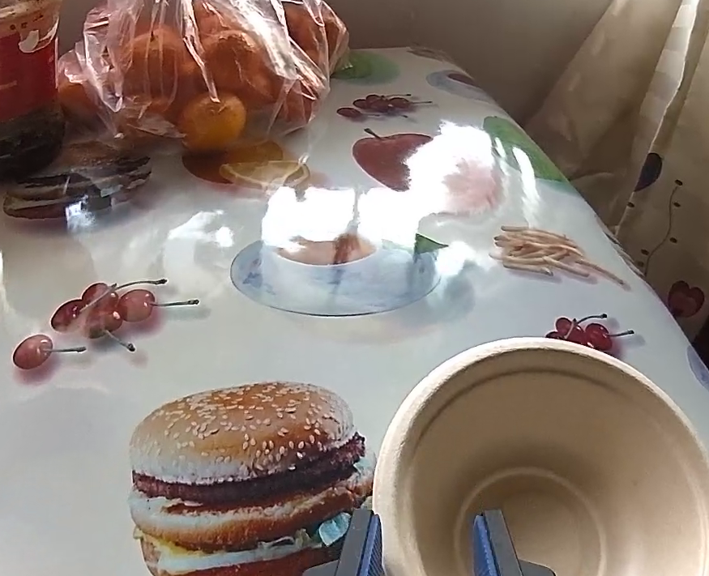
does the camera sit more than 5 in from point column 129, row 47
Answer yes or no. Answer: yes
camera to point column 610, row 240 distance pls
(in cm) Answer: Depth: 33.1 cm.
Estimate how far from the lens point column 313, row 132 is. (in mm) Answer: 348 mm.
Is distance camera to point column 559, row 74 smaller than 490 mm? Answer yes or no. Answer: no
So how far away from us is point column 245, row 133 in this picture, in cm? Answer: That's 29.6 cm.
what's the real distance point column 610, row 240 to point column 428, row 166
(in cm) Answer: Straight line: 14.3 cm.
